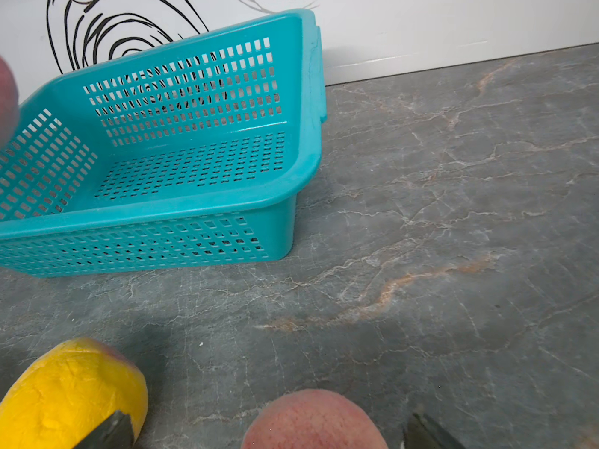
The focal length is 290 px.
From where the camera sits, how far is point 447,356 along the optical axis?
0.609ft

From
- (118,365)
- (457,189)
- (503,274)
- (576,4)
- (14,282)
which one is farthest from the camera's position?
(576,4)

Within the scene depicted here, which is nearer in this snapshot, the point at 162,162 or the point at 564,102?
the point at 564,102

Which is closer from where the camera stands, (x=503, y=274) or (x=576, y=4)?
(x=503, y=274)

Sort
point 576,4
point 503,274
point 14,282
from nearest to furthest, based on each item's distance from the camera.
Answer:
point 503,274
point 14,282
point 576,4

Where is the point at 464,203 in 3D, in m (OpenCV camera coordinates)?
(0.134, -0.016, 0.254)

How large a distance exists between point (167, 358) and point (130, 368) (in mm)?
38

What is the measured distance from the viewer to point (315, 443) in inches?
4.33

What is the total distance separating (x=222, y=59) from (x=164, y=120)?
4.20 inches

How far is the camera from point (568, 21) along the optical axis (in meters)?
0.378

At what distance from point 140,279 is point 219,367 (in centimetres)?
12.0

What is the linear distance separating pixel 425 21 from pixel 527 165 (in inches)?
9.15

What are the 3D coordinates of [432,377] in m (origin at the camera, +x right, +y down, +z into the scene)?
(0.079, 0.086, 0.179)

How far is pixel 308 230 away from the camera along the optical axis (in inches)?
10.33

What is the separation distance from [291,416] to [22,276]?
0.350 meters

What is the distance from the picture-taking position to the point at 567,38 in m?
0.389

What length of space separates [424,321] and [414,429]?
4.74 inches

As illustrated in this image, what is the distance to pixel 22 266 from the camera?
244 millimetres

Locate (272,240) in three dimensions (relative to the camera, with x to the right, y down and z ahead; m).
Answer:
(-0.021, 0.011, 0.212)

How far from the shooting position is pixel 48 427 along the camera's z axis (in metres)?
0.128

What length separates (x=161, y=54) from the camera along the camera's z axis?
0.309 m

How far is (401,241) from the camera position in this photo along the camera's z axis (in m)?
0.241

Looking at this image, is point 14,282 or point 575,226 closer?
point 575,226
